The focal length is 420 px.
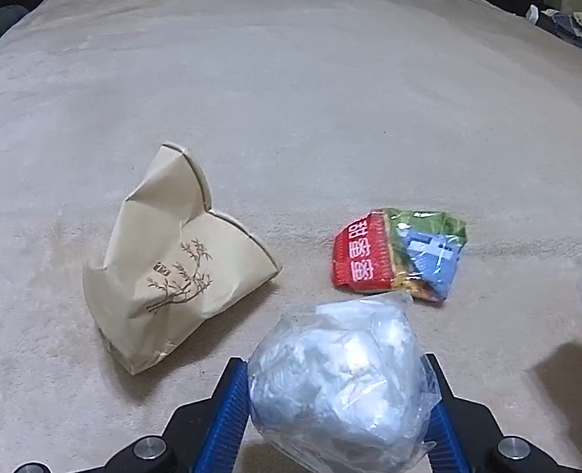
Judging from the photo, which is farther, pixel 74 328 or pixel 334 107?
pixel 334 107

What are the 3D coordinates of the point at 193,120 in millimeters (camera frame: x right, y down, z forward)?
(-79, -93, 327)

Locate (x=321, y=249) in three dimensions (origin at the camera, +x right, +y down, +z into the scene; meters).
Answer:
(0.016, 0.007, 0.226)

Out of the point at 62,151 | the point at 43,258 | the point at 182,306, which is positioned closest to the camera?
the point at 182,306

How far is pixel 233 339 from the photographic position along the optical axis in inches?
7.20

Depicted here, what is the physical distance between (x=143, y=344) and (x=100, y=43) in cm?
52.9

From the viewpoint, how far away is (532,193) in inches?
11.20

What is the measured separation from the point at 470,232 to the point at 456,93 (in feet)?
0.778

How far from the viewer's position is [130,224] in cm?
15.5

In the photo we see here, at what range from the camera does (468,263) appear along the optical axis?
228 mm

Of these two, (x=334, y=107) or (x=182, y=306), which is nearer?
(x=182, y=306)

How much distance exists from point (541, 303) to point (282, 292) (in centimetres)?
14.6

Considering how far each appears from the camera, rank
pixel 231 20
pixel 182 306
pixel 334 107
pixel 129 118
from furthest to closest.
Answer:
pixel 231 20 > pixel 334 107 > pixel 129 118 > pixel 182 306

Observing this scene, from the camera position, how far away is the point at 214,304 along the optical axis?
0.548 ft

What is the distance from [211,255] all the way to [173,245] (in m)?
0.017

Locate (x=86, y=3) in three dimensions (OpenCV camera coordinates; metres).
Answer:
(-0.484, -0.541, 0.796)

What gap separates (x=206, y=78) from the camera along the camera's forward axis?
15.79 inches

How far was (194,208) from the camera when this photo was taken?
0.187m

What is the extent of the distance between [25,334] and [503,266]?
26.2 cm

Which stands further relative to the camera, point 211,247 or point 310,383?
point 211,247

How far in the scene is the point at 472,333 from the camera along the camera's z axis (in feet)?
0.637

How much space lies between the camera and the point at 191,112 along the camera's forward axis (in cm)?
33.8

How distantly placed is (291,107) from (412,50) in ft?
0.893
